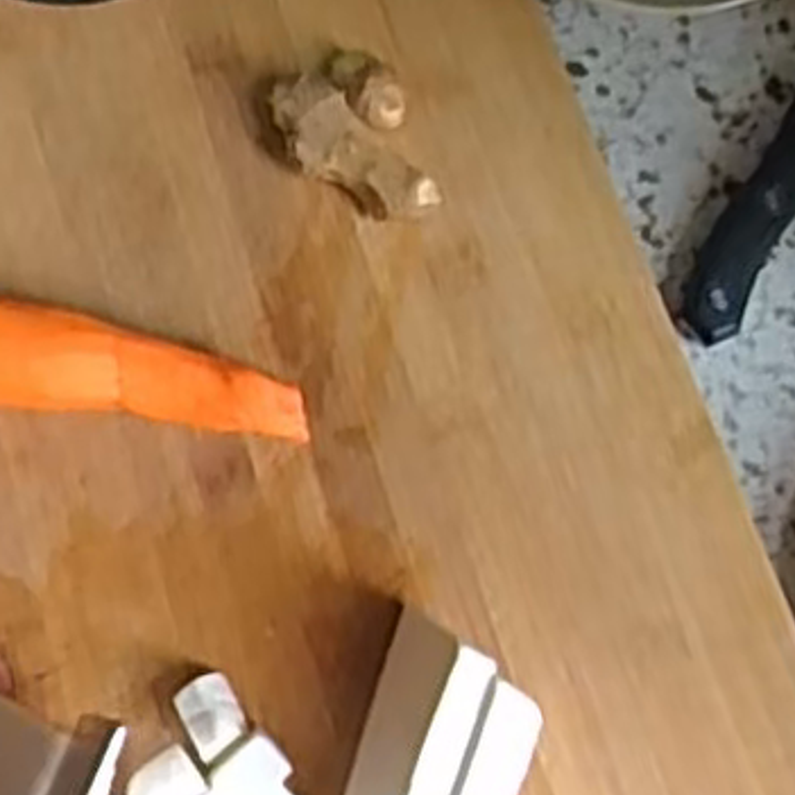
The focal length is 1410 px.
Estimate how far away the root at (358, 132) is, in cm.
47.8
